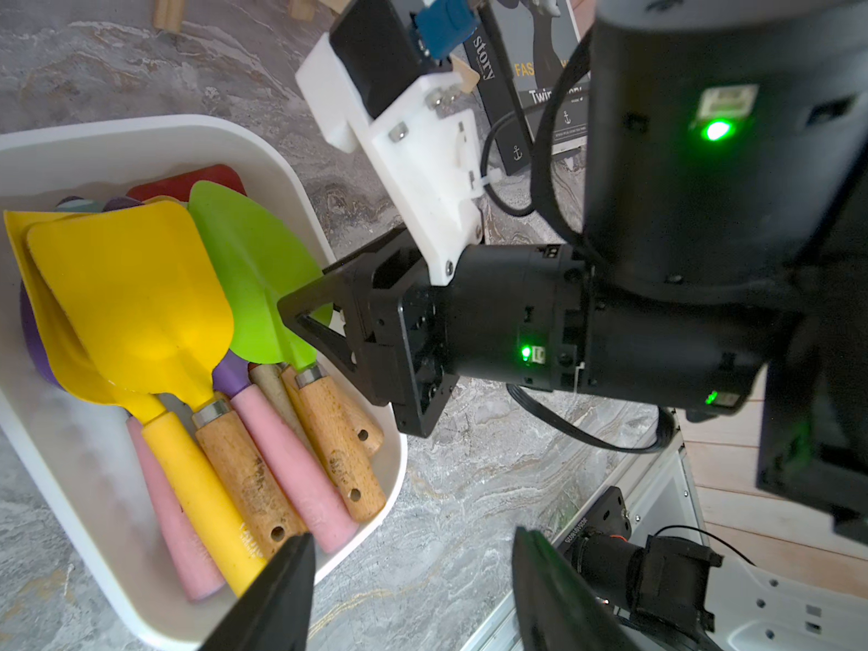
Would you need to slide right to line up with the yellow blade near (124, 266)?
no

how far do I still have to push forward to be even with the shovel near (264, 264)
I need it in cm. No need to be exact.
13

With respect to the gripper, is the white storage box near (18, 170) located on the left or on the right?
left

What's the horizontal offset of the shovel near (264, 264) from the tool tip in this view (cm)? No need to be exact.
8 to the left

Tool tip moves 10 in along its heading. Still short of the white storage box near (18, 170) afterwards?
no

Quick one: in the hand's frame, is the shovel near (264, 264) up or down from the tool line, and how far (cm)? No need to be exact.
3 up

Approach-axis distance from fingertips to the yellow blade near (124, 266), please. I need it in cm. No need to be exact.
10

